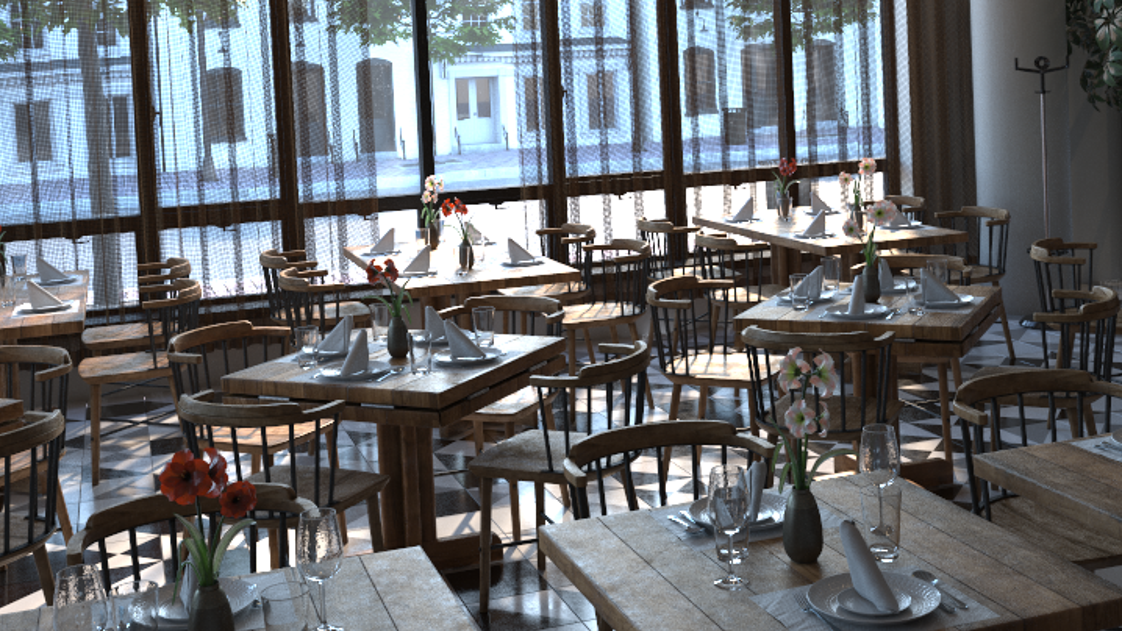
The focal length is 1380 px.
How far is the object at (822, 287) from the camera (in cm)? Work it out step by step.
Edges: (771, 299), (850, 285)
Actual size ≈ 32.0 cm
Size in pixels = √((850 − 771)² + (299 − 285)²) = 80 px
Distance from the camera = focal length × actual size ÷ size in pixels = 1380 × 32.0 ÷ 80 = 552.0 cm
